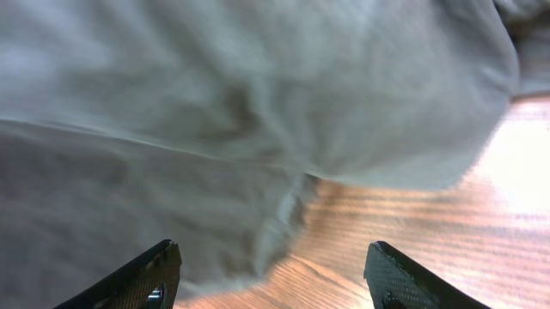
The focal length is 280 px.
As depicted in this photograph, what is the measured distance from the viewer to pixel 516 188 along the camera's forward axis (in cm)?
26.0

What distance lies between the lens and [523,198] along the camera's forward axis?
25.6 cm

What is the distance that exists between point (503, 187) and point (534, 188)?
2.2 centimetres

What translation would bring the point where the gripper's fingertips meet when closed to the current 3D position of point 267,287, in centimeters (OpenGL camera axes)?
(-0.7, -16.4, -31.7)

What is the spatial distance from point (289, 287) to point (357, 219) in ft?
0.471

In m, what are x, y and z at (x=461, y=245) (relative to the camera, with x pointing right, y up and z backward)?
(0.192, -0.094, -0.281)

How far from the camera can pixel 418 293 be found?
6.3 centimetres

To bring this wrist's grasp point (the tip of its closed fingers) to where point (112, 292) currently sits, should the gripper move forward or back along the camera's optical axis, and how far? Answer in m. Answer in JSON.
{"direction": "back", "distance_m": 0.035}

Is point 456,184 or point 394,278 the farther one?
point 456,184

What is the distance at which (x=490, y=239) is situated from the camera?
267mm

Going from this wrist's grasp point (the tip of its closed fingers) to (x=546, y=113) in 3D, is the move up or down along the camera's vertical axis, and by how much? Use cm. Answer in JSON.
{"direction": "up", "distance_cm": 7.1}

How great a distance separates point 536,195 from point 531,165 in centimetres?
2.7

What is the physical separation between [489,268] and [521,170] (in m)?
0.098

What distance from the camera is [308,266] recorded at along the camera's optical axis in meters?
0.377

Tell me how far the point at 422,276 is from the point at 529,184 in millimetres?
275

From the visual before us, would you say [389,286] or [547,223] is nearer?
[389,286]

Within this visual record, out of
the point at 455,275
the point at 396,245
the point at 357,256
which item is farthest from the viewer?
the point at 357,256

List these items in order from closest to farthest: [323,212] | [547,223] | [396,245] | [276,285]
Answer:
[547,223]
[396,245]
[323,212]
[276,285]

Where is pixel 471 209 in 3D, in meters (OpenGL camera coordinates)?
(0.200, -0.057, -0.278)

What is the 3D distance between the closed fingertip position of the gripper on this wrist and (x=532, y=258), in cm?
28.7

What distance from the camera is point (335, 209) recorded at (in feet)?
1.188

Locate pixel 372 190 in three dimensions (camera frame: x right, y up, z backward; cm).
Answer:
(12.1, -4.6, -33.7)

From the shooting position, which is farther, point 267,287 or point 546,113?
point 267,287

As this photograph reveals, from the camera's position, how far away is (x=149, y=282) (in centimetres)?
7.3

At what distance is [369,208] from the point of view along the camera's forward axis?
33.7 cm

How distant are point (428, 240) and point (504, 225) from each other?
0.069 metres

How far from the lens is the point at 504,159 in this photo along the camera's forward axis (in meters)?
0.267
